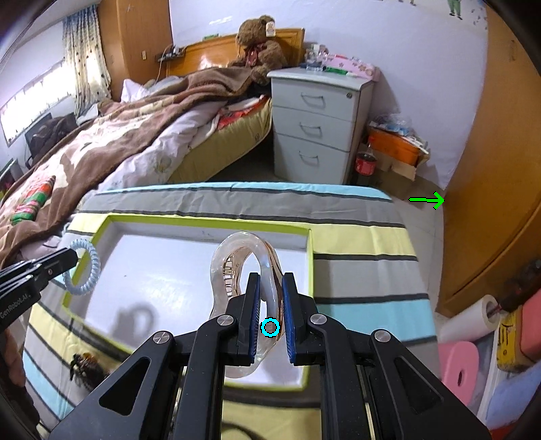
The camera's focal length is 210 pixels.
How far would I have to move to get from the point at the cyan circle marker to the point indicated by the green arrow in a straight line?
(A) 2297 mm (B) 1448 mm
(B) 1448 mm
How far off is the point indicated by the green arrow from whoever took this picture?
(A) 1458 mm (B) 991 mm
(B) 991 mm
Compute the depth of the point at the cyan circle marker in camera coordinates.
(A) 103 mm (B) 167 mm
(A) 103 mm
